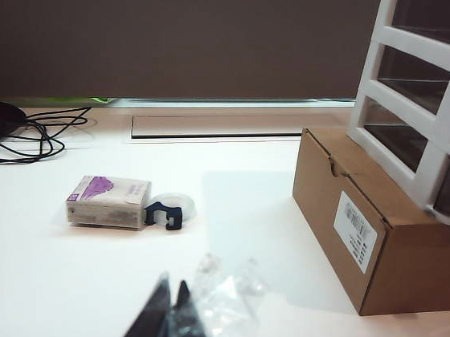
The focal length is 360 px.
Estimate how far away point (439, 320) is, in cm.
29.7
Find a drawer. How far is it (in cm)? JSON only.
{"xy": [420, 91], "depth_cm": 31.4}
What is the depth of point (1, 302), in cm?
29.7
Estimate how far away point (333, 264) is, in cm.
34.3
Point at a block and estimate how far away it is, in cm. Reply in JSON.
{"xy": [108, 202], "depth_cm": 37.6}
